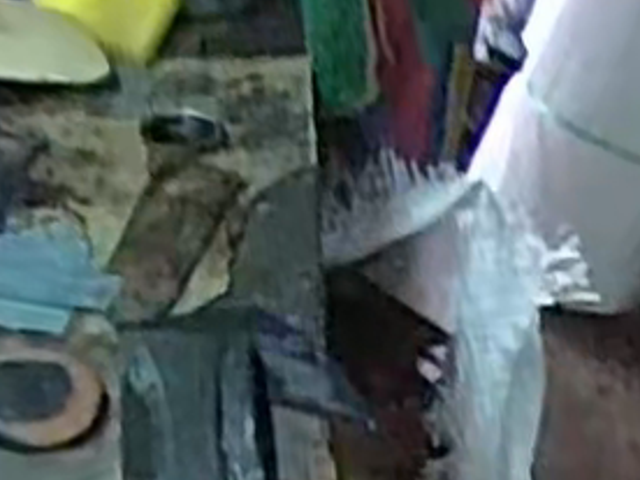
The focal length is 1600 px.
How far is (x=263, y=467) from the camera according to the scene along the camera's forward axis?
0.593 meters

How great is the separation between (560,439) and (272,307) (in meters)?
1.216

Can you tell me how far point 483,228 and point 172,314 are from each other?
322 millimetres

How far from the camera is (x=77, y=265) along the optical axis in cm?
74.4

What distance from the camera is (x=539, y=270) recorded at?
97.5cm

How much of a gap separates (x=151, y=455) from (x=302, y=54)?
0.370 meters

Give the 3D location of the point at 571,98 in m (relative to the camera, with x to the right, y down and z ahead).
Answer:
(0.361, -0.203, 2.270)

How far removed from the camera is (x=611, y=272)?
6.823ft

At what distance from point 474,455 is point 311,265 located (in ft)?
0.849

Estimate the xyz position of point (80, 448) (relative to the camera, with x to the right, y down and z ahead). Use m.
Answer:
(-0.088, 0.077, 0.600)

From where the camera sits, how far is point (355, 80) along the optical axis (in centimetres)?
95.4

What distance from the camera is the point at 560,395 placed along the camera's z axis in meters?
1.960

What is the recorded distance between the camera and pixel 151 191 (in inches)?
30.85

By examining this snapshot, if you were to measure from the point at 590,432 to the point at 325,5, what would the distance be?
1126mm

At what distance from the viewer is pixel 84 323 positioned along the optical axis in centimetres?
70.2

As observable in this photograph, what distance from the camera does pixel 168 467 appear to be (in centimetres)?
58.6

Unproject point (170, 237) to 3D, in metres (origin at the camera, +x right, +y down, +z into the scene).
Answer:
(-0.069, -0.001, 0.749)

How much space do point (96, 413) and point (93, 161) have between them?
0.228 metres
